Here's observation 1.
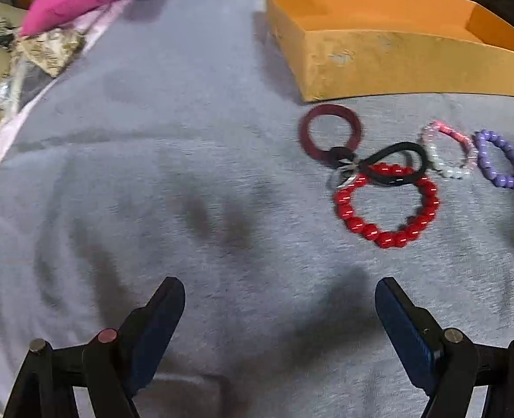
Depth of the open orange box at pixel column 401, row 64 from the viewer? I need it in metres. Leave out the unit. 0.164
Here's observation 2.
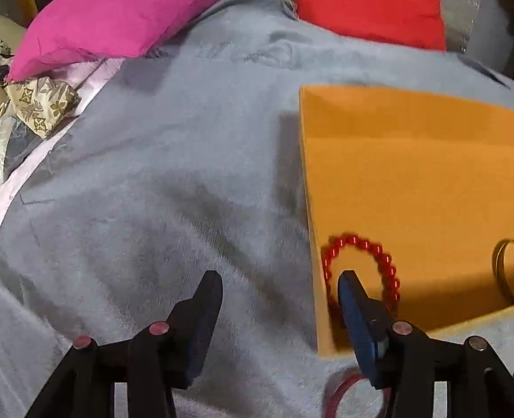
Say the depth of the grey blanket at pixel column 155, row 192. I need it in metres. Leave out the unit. 0.238
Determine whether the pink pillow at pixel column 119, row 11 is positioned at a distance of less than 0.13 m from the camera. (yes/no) No.
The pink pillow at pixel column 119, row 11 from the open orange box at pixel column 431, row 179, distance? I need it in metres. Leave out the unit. 0.393
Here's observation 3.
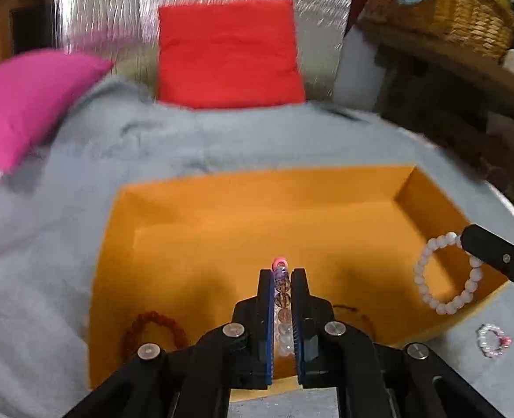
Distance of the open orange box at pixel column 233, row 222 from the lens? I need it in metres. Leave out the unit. 0.305
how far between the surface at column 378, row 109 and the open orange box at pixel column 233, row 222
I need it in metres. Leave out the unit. 0.980
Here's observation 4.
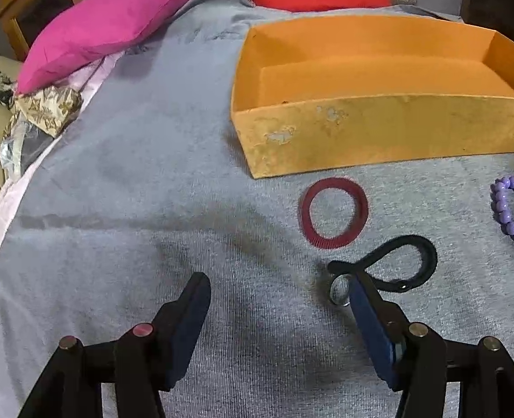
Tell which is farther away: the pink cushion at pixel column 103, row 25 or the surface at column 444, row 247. pink cushion at pixel column 103, row 25
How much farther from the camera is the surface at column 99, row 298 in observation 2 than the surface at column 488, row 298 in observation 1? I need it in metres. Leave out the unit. 0.071
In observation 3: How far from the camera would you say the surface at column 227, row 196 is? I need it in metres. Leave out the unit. 0.287
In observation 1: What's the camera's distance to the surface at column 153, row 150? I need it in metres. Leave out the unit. 0.199
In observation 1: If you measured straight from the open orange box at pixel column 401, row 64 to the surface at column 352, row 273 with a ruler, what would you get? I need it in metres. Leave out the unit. 0.161
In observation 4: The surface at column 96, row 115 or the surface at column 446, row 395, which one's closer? surface at column 446, row 395
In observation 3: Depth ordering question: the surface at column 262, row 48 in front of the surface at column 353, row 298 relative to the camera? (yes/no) No.
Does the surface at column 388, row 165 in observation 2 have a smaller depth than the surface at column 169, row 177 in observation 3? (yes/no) Yes.
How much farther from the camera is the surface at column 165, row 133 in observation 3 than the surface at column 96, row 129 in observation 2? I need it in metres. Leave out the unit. 0.134
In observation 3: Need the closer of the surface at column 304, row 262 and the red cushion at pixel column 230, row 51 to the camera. surface at column 304, row 262
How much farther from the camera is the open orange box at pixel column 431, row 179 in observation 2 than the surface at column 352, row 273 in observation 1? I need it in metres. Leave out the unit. 0.070
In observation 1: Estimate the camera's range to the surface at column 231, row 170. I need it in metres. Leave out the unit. 0.179
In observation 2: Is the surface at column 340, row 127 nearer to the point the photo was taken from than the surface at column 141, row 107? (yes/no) Yes.
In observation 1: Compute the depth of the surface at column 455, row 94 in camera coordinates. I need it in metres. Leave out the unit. 0.193
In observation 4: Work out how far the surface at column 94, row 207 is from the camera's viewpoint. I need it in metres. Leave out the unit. 0.232
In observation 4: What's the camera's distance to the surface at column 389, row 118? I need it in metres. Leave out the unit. 0.153
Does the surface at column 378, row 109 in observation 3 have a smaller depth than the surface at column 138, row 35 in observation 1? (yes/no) No.
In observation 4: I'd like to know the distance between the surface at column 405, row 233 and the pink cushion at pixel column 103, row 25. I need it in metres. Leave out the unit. 0.487
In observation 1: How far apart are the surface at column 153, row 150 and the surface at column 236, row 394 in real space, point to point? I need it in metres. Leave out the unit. 0.179
